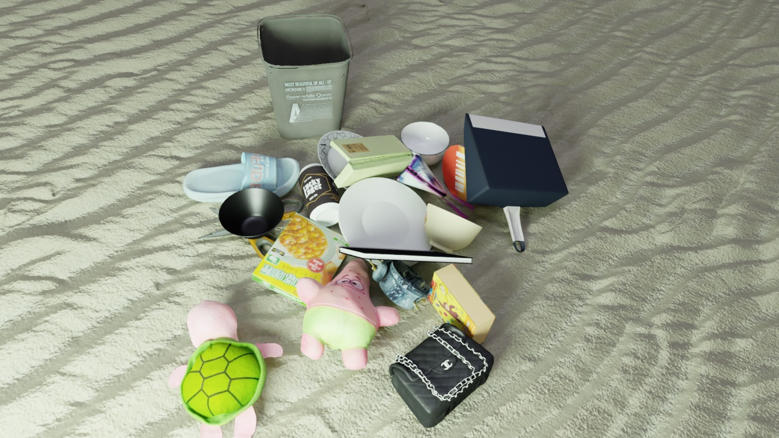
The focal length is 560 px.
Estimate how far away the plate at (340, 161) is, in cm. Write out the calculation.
Edges: (317, 146), (389, 156)
True span ≈ 16.0 cm
Span in the image = sqrt((389 - 317)^2 + (156 - 146)^2) = 73 px
Depth = focal length * true span / span in the image = 560 * 16.0 / 73 = 122.7 cm
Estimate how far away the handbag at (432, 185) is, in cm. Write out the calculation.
Edges: (403, 169), (472, 208)
True span ≈ 16.7 cm
Span in the image = sqrt((472 - 403)^2 + (208 - 169)^2) = 79 px
Depth = focal length * true span / span in the image = 560 * 16.7 / 79 = 118.4 cm
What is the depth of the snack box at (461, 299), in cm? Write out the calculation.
Edges: (433, 272), (486, 337)
True span ≈ 15.0 cm
Span in the image = sqrt((486 - 433)^2 + (337 - 272)^2) = 84 px
Depth = focal length * true span / span in the image = 560 * 15.0 / 84 = 100.0 cm
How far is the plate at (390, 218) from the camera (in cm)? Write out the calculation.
Edges: (338, 214), (426, 214)
True span ≈ 17.9 cm
Span in the image = 426 - 338 = 88 px
Depth = focal length * true span / span in the image = 560 * 17.9 / 88 = 113.9 cm
